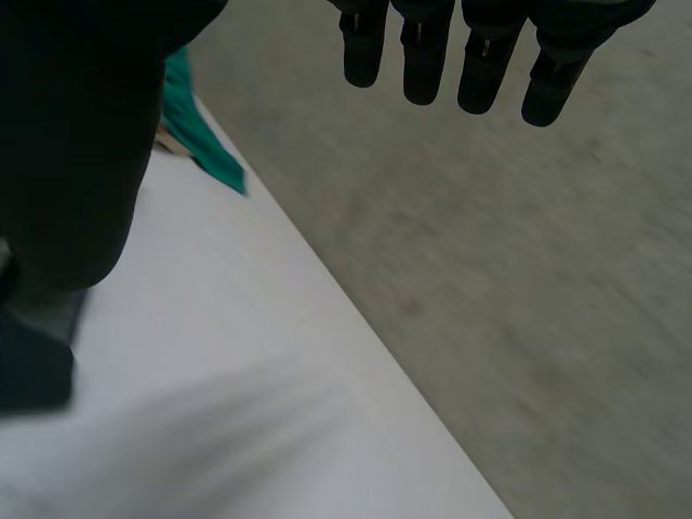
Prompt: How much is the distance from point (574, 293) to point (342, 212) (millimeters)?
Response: 362 mm

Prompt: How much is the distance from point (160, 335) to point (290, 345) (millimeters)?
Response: 158 mm

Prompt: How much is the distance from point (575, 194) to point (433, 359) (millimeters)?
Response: 301 mm

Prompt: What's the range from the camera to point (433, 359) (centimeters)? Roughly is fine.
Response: 63 cm

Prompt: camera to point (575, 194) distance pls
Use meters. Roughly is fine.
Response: 0.55 m

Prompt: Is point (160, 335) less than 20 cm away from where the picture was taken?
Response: no

